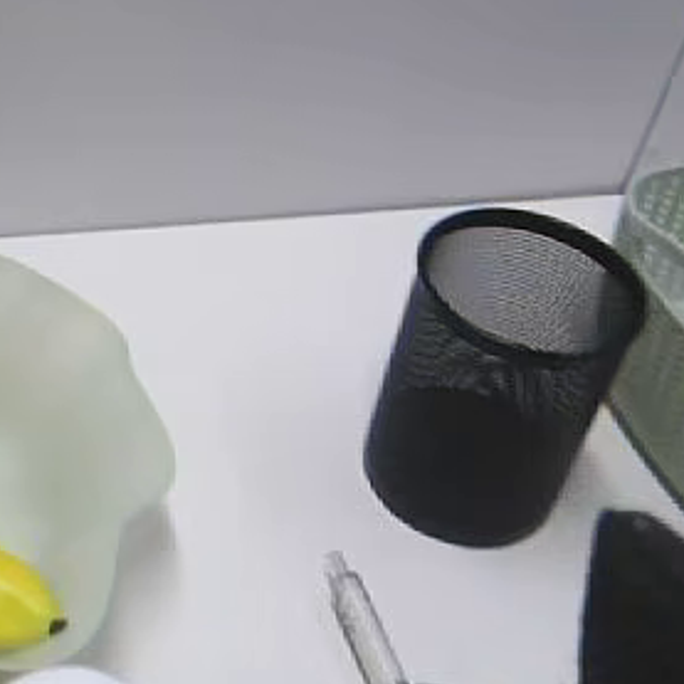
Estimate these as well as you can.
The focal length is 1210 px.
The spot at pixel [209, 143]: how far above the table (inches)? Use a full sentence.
The spot at pixel [209, 143] is 1.6 inches above the table.

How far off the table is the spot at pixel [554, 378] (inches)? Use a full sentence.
Measured up from the table, the spot at pixel [554, 378] is at 3.4 inches.

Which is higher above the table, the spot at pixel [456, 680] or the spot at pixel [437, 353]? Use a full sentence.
Of the spot at pixel [456, 680] and the spot at pixel [437, 353], the spot at pixel [437, 353] is higher.

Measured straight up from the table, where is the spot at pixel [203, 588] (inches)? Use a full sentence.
Measured up from the table, the spot at pixel [203, 588] is at 0.0 inches.

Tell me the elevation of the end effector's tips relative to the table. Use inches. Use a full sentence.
The tool tip's height over the table is 9.6 inches.

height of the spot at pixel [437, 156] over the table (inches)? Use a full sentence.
Measured up from the table, the spot at pixel [437, 156] is at 1.0 inches.

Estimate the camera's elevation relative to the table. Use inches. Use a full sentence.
The lens's height over the table is 13.6 inches.

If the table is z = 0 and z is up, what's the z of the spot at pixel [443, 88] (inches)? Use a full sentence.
Relative to the table, the height of the spot at pixel [443, 88] is 2.6 inches.

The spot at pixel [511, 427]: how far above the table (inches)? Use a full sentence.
Measured up from the table, the spot at pixel [511, 427] is at 2.4 inches.

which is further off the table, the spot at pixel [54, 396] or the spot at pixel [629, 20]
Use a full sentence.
Of the spot at pixel [54, 396] and the spot at pixel [629, 20], the spot at pixel [629, 20] is higher.

